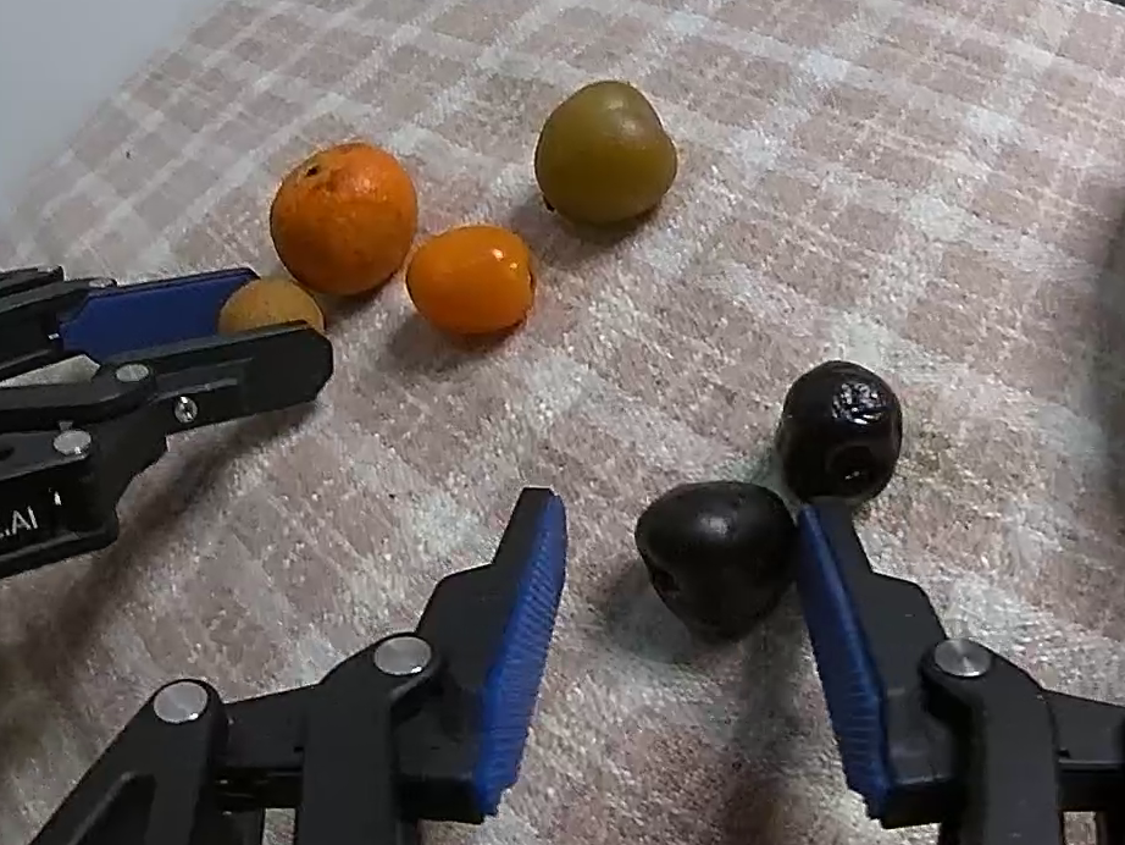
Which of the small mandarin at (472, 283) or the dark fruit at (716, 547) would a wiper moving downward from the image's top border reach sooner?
the small mandarin
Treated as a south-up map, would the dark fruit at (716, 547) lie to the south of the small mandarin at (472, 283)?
no
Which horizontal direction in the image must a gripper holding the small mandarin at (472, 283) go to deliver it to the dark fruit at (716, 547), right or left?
right
